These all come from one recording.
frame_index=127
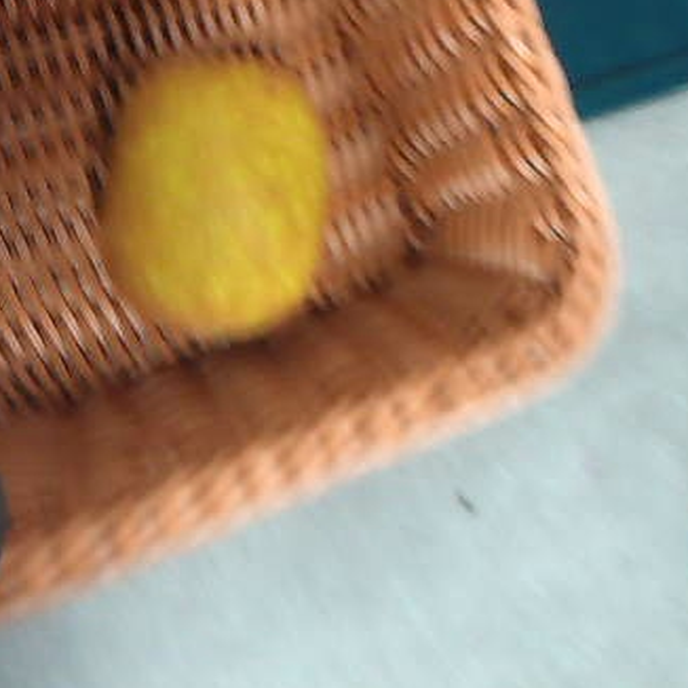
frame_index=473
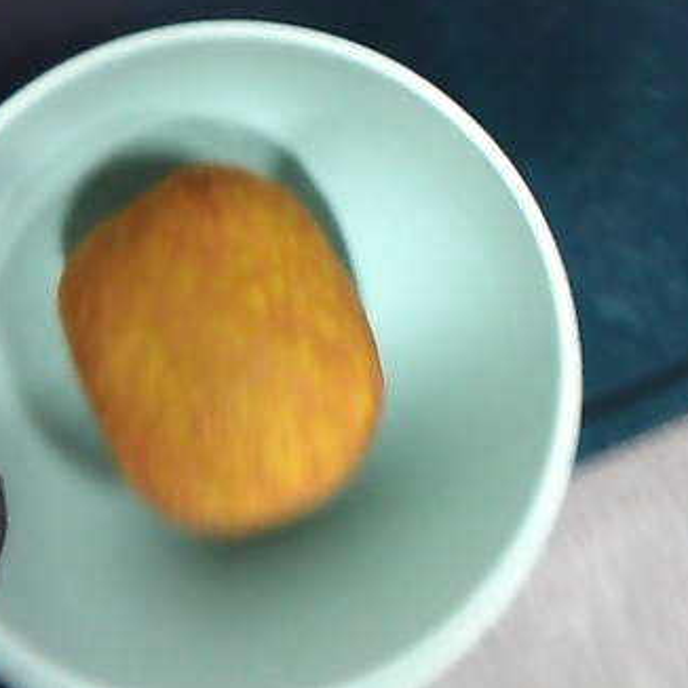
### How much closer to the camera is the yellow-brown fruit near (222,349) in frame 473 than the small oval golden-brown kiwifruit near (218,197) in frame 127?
55 millimeters

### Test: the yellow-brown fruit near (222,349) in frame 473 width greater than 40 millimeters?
Yes

